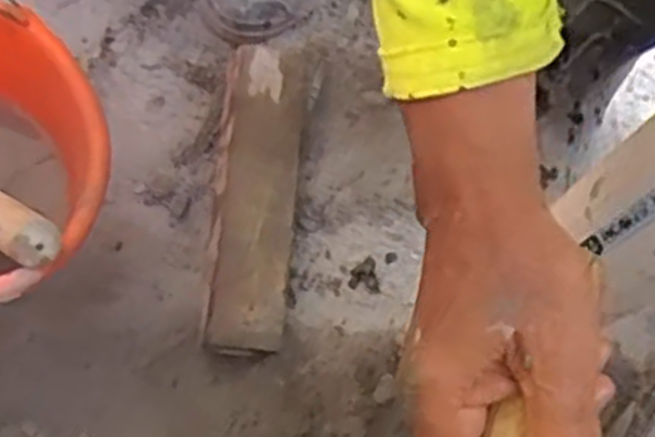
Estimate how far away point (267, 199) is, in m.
0.706
